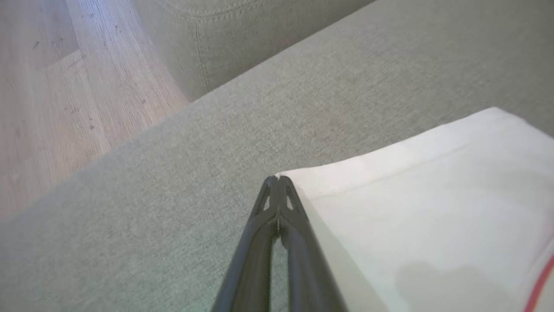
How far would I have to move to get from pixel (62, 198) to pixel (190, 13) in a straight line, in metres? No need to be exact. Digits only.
0.22
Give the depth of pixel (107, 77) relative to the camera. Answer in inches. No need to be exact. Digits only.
24
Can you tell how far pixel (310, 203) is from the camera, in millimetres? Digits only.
112
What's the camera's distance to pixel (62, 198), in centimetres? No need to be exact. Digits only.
14
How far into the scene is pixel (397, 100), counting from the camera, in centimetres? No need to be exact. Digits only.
13
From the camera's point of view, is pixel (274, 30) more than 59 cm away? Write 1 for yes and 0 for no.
0
